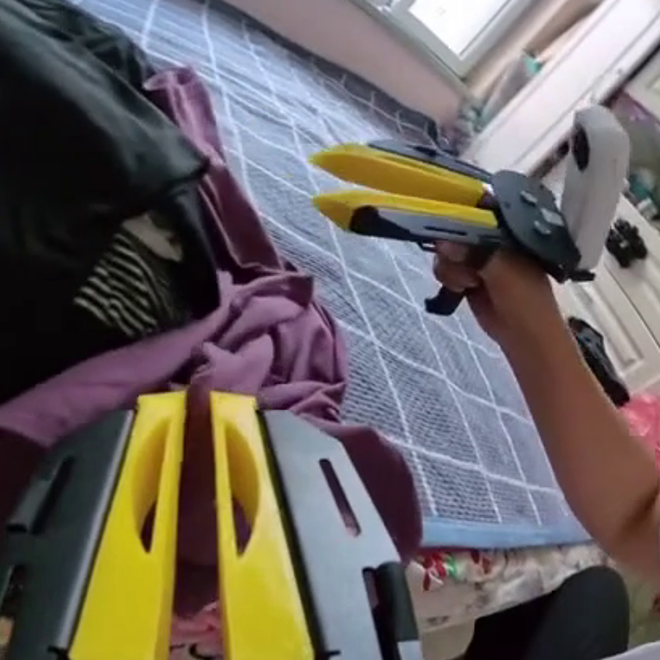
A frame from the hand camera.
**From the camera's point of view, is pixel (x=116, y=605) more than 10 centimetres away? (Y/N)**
N.

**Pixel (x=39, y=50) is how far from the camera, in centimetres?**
15.9 centimetres.

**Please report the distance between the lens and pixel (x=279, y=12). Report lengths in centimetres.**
171.8 centimetres.

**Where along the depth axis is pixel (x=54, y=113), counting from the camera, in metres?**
0.161 metres.

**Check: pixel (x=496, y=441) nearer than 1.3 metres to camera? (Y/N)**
Y.

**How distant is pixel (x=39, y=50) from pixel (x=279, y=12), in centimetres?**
198.3 centimetres.

